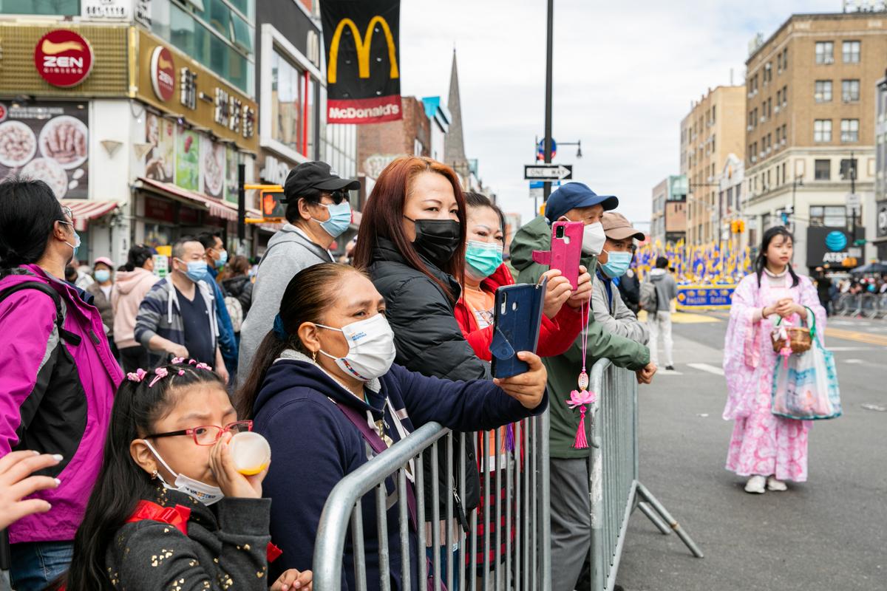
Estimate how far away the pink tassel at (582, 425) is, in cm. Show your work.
Edge pixels: (583, 405), (583, 449)
Physical size ~ 16.4 cm
Apparent size = 449 - 405 = 44 px
Focal length ~ 820 px
Depth = focal length * physical size / apparent size = 820 * 16.4 / 44 = 305.6 cm
